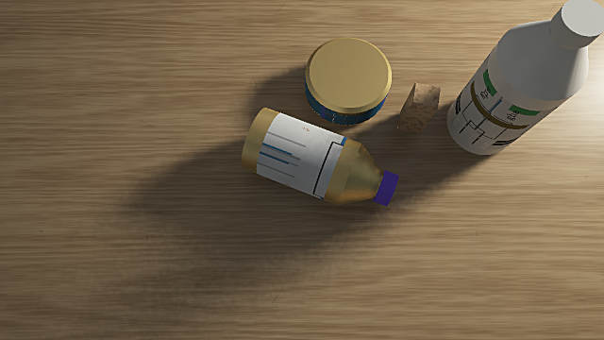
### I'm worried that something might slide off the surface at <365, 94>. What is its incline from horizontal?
about 0 deg

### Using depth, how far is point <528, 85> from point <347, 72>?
about 161 mm

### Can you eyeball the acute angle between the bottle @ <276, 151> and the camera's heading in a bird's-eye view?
about 68 deg

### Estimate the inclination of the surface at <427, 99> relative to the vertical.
about 89 deg

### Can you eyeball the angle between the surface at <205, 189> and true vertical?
about 90 deg

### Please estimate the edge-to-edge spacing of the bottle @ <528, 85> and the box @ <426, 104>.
about 25 mm

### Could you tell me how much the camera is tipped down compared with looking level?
about 72 deg

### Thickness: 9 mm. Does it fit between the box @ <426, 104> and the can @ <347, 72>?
yes

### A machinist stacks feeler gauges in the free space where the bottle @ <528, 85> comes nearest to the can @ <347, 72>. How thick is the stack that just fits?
about 65 mm

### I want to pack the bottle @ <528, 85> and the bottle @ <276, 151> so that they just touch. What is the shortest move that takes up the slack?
about 82 mm

